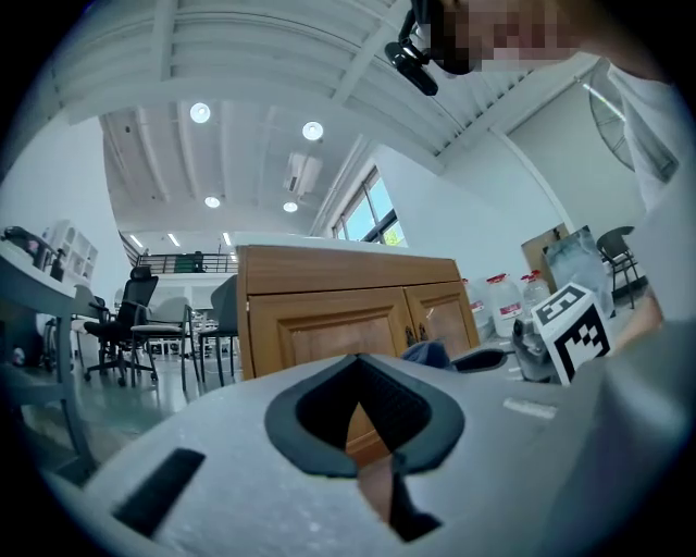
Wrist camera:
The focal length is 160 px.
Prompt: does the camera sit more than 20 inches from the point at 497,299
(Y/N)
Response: Y

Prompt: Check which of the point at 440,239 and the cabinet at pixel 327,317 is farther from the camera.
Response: point at 440,239

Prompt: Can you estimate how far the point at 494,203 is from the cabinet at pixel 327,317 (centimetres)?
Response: 269.2

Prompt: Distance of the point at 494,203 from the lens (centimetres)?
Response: 173.2

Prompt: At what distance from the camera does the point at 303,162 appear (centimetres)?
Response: 439.9

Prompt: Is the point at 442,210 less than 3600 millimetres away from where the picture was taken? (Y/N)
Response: Y

